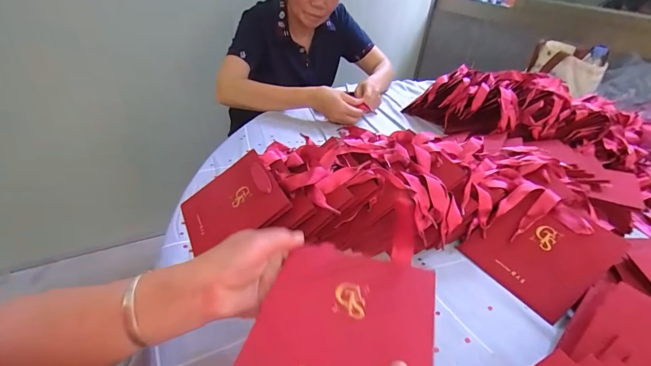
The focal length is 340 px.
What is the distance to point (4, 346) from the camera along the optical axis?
267 mm

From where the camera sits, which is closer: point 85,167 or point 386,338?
point 386,338

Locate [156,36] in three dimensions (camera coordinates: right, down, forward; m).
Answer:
(-0.288, -0.249, 0.575)

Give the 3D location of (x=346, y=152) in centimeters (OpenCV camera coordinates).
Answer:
(3.1, -4.4, 48.7)

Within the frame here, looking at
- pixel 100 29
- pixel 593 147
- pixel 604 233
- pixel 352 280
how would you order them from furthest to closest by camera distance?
pixel 593 147 → pixel 100 29 → pixel 604 233 → pixel 352 280

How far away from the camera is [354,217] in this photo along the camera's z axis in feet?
1.487

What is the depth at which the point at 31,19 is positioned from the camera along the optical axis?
59.2cm

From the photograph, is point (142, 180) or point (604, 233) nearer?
point (604, 233)

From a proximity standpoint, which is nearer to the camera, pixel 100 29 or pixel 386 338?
pixel 386 338

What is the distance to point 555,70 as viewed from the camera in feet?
3.301

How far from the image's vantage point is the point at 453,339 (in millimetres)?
371

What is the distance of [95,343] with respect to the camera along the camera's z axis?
0.939 feet

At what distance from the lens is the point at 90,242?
1.009 m

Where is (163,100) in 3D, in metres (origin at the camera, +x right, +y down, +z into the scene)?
(-0.373, -0.190, 0.778)

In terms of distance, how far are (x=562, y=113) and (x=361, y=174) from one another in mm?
558

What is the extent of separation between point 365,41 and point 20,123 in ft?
3.202

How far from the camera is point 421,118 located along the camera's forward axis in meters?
0.897

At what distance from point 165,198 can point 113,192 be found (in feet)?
0.445

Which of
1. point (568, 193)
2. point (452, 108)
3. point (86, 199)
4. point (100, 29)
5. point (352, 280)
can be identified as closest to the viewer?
point (352, 280)

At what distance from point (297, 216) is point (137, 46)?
448 millimetres

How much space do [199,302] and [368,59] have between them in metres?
1.040

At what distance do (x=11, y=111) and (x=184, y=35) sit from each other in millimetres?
515

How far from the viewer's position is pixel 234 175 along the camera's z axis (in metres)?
0.494
